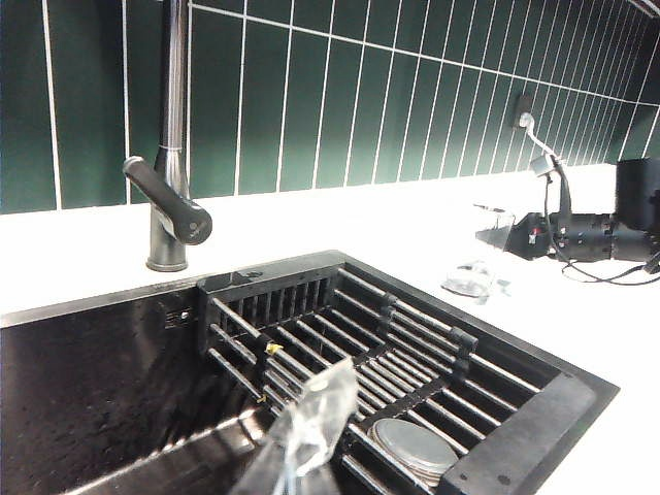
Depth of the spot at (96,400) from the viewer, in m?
0.473 m
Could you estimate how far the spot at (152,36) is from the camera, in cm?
53.1 cm
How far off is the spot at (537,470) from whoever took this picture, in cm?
31.9 cm
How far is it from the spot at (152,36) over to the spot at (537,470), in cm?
56.3 cm
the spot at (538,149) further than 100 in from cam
No
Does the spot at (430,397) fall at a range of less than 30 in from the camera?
Yes
